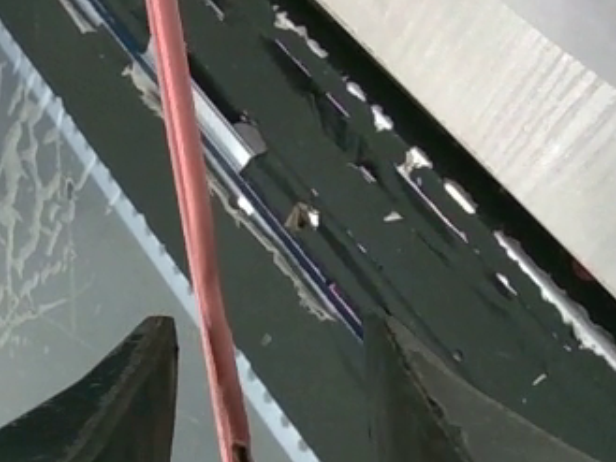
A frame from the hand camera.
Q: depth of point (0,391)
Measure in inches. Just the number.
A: 18.8
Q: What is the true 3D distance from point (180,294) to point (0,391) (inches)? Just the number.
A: 8.4
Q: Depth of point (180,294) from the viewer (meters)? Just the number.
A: 0.326
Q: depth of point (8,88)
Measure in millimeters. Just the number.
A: 397
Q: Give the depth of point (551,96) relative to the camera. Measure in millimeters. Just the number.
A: 200
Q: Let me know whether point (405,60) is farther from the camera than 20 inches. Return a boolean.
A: False
